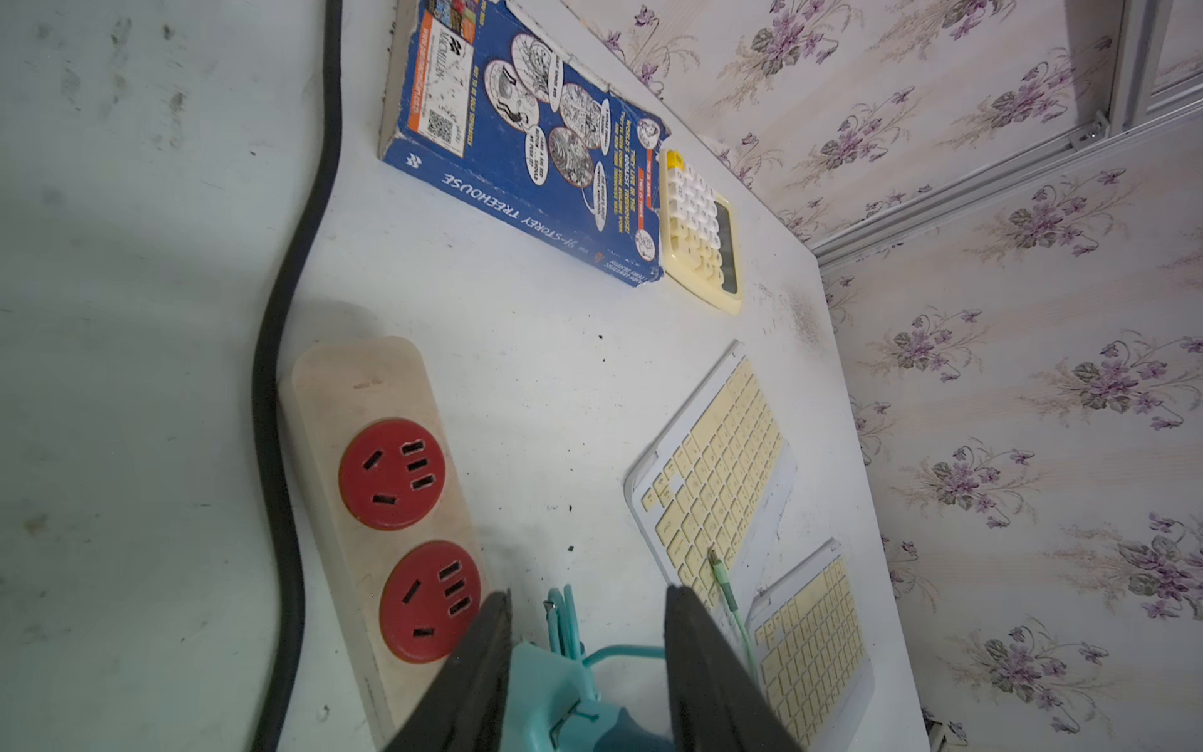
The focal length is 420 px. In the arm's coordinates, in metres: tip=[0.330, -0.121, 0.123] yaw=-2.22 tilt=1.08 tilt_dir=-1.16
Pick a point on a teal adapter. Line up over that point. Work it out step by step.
Teal adapter: at (554, 689)
Going straight down, the gripper lands at: (438, 593)
Offset right in the picture ≈ 0.019 m
Offset up in the picture ≈ -0.023 m
Picture right, in the arm's axes = (cos(yaw), sin(yaw)) = (cos(-2.22), sin(-2.22)) = (-0.605, -0.797)
Picture up, in the arm's axes = (-sin(yaw), cos(yaw)) = (0.797, -0.605)
Move = offset right · picture right + offset up · picture up = 0.019 · (-0.605, -0.797) + (-0.023) · (0.797, -0.605) = (-0.030, -0.001) m
Goal = tip + move = (0.330, -0.121) + (-0.030, -0.001) = (0.300, -0.122) m
Length of the move = √((-0.030)² + (-0.001)²) = 0.030 m
Lined up already (within 0.02 m)? 0.030 ≥ 0.02, so no
